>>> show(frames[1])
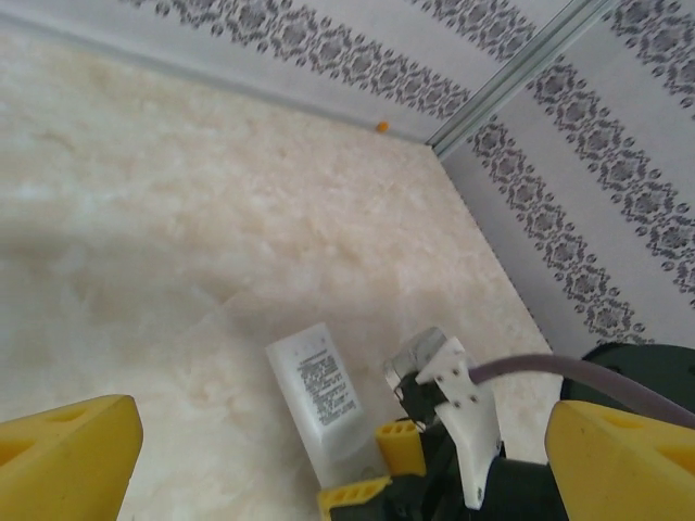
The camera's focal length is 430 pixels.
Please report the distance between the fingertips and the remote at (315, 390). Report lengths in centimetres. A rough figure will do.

19 centimeters

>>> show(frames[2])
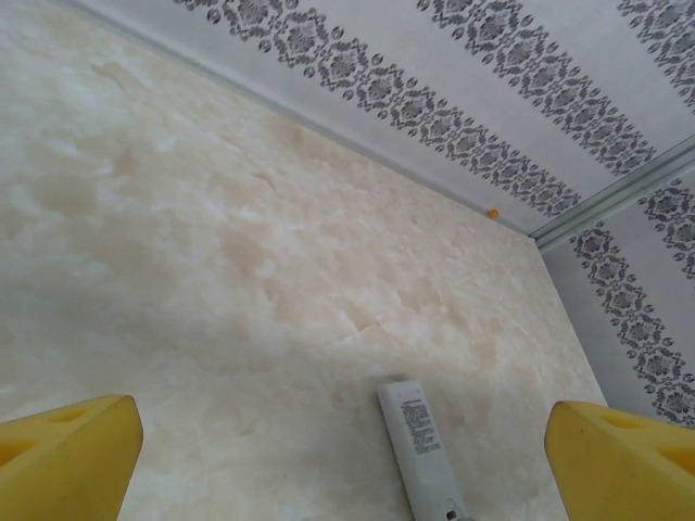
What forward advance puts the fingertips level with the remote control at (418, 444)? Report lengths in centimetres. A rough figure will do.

18 centimeters

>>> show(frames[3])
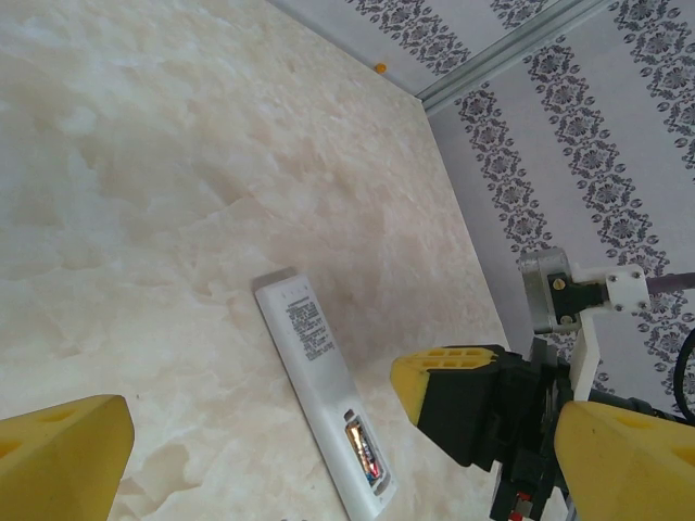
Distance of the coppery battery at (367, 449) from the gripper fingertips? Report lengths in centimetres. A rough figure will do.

24 centimeters

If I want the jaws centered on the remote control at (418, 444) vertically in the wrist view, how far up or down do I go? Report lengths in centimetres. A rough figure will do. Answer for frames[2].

down by 21 centimeters

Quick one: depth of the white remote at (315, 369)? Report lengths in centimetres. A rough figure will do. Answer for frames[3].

30 centimeters

